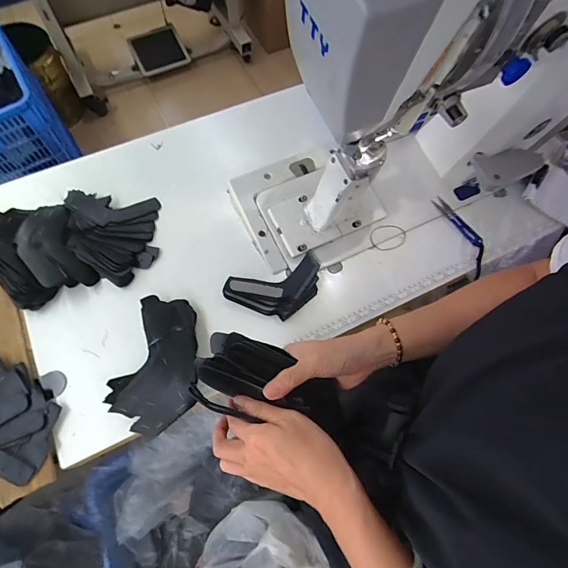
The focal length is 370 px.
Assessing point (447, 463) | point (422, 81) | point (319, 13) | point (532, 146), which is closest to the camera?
point (447, 463)

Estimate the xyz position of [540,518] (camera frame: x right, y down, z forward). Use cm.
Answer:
(12.7, 11.6, 18.3)

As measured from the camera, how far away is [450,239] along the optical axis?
708 mm

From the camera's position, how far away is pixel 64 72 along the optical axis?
1.98 m

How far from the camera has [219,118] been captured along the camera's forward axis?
833 mm

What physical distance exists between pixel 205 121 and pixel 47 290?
1.603 feet

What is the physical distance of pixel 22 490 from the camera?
0.50 meters

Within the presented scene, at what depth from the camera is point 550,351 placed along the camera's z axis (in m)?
0.22

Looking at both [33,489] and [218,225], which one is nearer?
[33,489]

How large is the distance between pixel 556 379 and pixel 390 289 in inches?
18.04

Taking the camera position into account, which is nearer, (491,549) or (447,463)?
(491,549)

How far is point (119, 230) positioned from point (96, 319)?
16.4 centimetres

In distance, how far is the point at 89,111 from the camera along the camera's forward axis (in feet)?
7.03

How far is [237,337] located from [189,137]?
1.947ft

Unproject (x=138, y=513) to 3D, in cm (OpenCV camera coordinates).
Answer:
(-27.6, 43.5, 68.2)

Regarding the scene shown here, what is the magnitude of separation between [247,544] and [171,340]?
0.46 m

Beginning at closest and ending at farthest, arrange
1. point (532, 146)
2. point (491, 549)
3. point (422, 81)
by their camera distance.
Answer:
point (491, 549), point (422, 81), point (532, 146)

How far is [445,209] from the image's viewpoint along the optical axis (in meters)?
0.73

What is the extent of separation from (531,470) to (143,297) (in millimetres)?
551

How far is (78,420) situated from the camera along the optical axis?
548 mm

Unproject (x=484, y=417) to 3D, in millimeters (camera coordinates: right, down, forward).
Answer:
(126, 83, 231)

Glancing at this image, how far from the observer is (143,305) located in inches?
23.38
